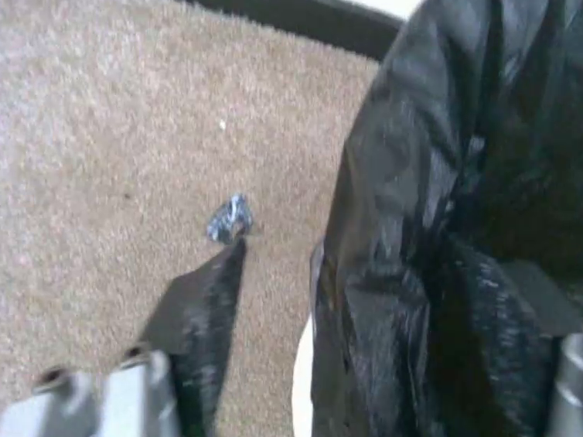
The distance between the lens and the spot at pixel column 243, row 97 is 17 inches.
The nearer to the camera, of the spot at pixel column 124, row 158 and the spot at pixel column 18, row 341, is the spot at pixel column 18, row 341.
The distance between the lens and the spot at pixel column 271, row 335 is 14 inches.
